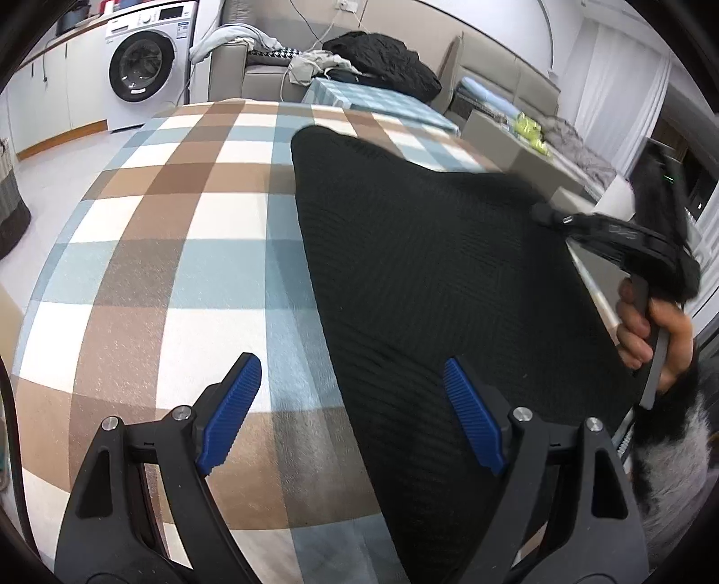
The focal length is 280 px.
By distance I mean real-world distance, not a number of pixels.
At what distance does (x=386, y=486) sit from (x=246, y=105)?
2.162ft

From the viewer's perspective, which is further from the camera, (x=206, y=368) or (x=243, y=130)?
(x=243, y=130)

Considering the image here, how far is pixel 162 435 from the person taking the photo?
6.2cm

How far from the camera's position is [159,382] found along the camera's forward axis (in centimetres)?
13.6

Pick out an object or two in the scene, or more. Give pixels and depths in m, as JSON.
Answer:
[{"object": "sofa", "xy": [270, 68], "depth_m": 1.346}, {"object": "checked tablecloth", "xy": [180, 234], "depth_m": 0.214}]

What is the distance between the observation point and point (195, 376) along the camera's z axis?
0.147 metres

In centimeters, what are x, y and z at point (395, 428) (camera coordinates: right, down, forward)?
(2.4, 7.7, 13.5)

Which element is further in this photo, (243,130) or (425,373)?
(243,130)

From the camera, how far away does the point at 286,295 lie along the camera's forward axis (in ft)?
0.673

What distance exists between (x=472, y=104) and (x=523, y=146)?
201.8cm

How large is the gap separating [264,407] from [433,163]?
491 millimetres

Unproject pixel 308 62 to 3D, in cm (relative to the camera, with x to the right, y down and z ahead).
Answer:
(-25.8, -133.3, 123.9)

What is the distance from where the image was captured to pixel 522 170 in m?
0.798

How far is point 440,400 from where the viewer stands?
147 millimetres

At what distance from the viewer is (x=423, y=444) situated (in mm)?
130

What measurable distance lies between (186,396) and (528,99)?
4.055 meters

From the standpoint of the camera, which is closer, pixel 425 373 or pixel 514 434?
pixel 514 434

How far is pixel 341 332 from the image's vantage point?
0.541ft
